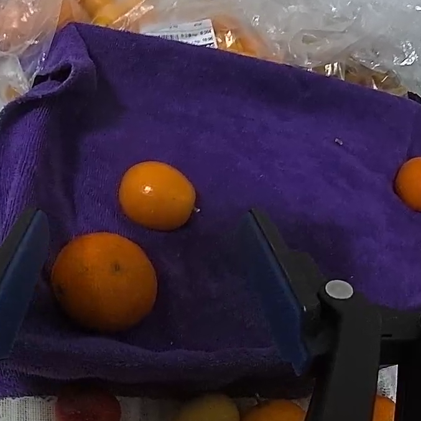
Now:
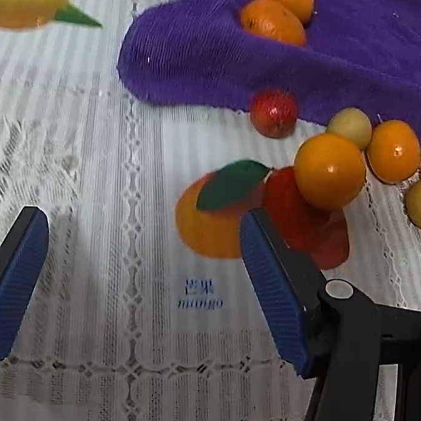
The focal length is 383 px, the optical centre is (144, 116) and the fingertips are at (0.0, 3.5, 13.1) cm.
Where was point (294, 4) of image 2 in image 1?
[156, 212]
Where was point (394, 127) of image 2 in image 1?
[273, 410]
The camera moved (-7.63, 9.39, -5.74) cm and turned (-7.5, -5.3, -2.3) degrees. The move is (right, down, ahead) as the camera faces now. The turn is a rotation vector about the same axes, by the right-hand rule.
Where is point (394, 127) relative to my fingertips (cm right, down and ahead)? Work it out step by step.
In image 1: (273, 410)
Lens distortion: too large to triangulate
Depth by eye ≈ 16.5 cm
Right of the camera ≈ 12.7 cm
Down from the camera ≈ 0.5 cm
Offset = (right, down, depth) - fingertips = (12.7, 0.5, 16.5) - (0.0, 3.5, 13.1) = (12.7, -3.0, 3.4) cm
Would closing now pinch that exact spot? no
